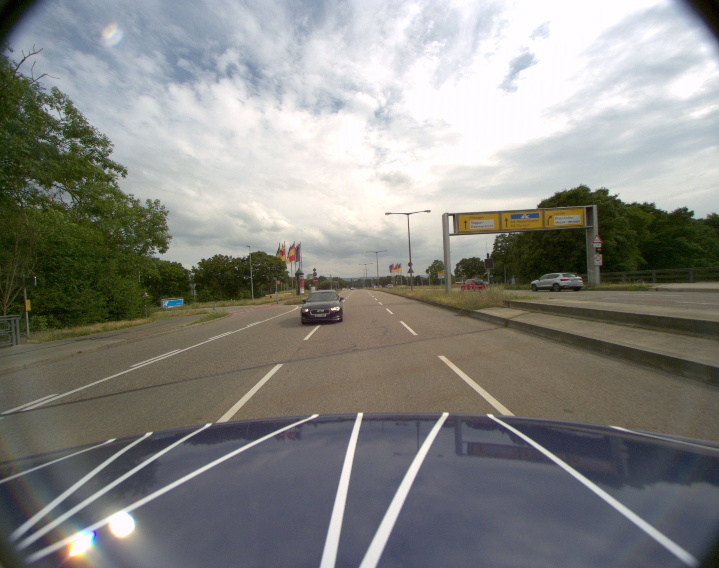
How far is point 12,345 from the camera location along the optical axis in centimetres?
844

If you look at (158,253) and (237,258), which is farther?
(237,258)

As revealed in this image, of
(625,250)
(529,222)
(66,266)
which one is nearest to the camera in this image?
(66,266)

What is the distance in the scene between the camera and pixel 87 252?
43.1ft

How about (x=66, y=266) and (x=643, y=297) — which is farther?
(x=643, y=297)

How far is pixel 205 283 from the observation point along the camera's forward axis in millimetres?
59576

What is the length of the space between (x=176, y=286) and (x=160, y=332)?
53439 mm

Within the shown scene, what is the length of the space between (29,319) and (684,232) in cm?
6353

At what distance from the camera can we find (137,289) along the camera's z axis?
54.7 feet

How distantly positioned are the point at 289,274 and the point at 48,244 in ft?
196

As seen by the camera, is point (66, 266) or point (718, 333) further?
point (66, 266)

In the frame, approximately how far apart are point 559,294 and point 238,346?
2247 centimetres

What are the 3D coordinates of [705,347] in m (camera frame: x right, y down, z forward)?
(6.25, 1.09, 4.58)

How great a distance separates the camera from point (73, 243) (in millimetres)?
12477

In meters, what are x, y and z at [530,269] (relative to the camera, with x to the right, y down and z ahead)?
(24.86, -2.48, 37.05)

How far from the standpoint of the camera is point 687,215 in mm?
34332

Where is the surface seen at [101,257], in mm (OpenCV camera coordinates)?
(-14128, -1580, 13741)

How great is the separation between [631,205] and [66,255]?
6318cm

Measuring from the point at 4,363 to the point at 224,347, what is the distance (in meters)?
5.65

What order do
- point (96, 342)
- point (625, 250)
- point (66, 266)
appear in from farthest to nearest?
point (625, 250)
point (66, 266)
point (96, 342)

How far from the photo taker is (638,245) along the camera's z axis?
34.7m

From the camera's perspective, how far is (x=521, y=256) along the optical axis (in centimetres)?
4100

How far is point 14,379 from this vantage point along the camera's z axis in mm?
5935
